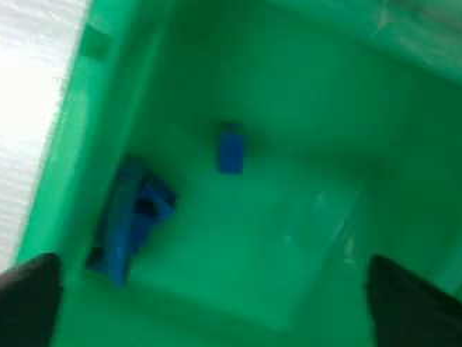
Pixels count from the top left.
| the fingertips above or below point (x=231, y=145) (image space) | below |
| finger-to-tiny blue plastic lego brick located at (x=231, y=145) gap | 7.3 cm |
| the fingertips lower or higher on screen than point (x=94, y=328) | higher |
